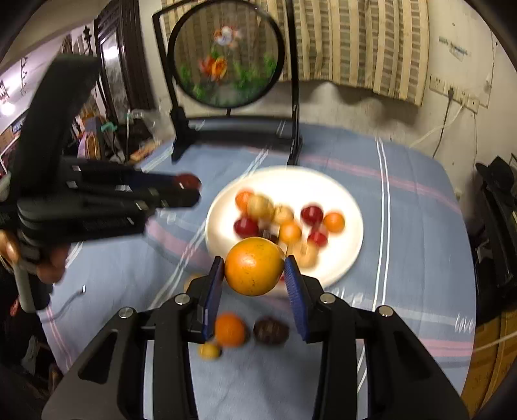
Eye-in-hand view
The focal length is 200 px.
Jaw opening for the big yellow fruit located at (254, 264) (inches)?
1.3 inches

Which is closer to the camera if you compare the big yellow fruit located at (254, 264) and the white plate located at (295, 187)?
the big yellow fruit

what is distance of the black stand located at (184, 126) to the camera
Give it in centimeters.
52.6 centimeters

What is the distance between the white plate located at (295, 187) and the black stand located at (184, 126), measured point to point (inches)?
15.2 inches

